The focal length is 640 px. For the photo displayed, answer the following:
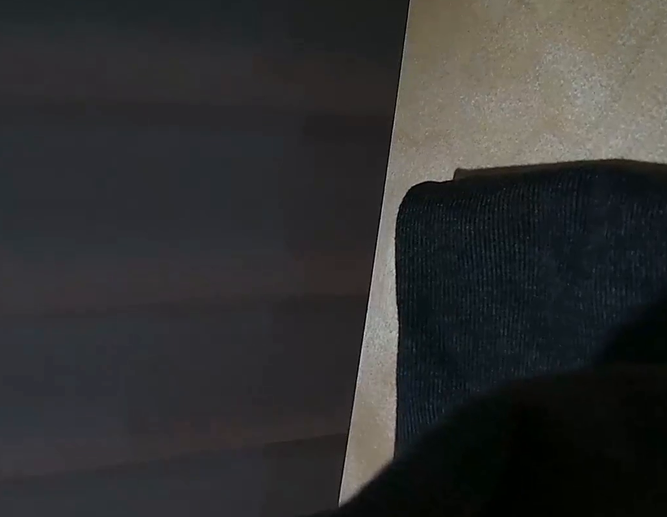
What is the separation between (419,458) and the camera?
106 mm

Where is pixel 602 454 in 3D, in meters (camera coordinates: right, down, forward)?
(0.049, 0.034, 0.111)

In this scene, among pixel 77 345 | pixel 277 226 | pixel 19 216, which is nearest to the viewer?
pixel 19 216

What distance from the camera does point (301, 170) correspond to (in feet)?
2.620

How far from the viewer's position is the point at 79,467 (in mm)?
755

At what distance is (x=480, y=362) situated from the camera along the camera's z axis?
0.621 ft

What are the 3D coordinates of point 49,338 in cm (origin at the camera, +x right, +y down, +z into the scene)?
(-32.9, 8.4, 70.2)

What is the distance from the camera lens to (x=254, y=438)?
870mm

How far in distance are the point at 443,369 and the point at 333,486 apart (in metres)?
0.827

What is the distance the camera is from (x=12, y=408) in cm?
70.0

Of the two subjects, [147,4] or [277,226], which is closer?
[147,4]

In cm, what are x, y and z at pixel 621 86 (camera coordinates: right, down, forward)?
(7.5, -4.6, 17.1)

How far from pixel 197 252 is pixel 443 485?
68.5 cm

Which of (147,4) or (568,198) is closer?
(568,198)

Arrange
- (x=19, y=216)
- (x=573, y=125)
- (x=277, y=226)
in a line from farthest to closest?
(x=277, y=226) → (x=19, y=216) → (x=573, y=125)

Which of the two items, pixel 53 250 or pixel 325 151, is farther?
pixel 325 151

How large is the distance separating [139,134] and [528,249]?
0.600 m

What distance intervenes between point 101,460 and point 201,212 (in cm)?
34.5

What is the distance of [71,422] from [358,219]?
17.80 inches

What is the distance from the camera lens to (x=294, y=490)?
929 mm

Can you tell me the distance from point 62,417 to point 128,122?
1.177ft

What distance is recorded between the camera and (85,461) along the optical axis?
0.758m

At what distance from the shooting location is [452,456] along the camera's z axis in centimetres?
10.6
